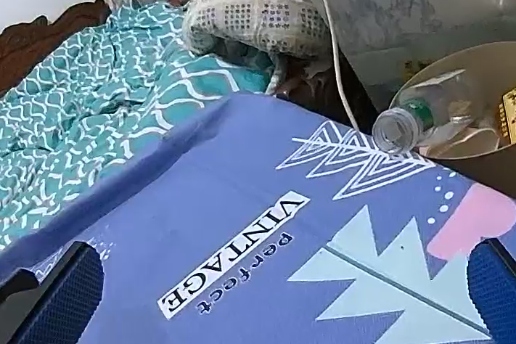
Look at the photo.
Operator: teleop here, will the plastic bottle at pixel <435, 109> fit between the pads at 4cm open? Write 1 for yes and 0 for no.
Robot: 0
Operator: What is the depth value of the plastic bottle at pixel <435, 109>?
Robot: Around 42.2cm.
